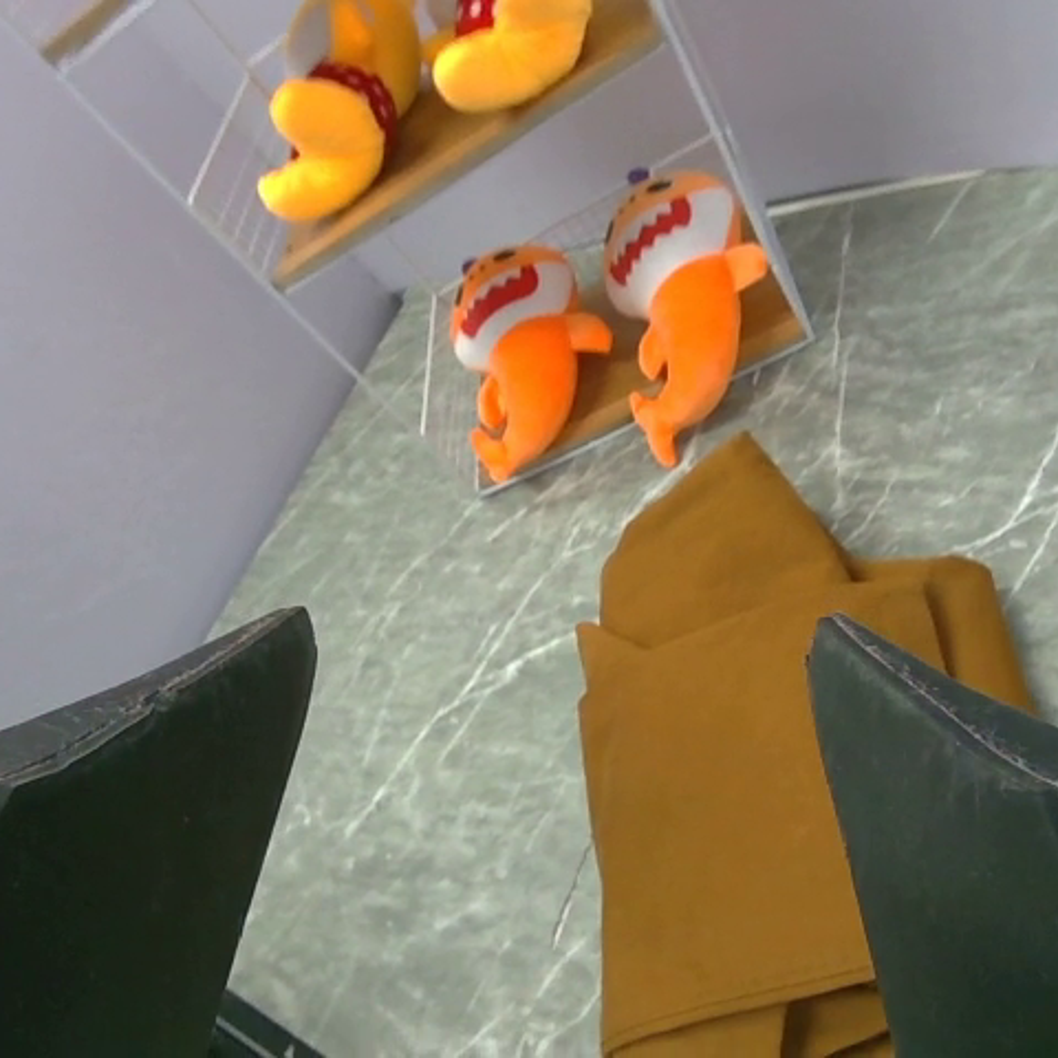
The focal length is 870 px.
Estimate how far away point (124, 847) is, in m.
0.090
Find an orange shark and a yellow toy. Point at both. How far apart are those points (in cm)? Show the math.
Orange shark: at (679, 265), depth ≈ 61.1 cm
Yellow toy: at (351, 49), depth ≈ 54.5 cm
Offset across the image ≈ 24.6 cm
Depth offset = 61.1 - 54.5 = 6.6 cm
Distance = sqrt(offset across the image^2 + depth offset^2) = sqrt(24.6^2 + 6.6^2) = 25.5 cm
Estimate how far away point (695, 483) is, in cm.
50.3
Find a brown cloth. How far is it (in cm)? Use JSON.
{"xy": [737, 957], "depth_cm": 37.1}
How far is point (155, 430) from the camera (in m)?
0.832
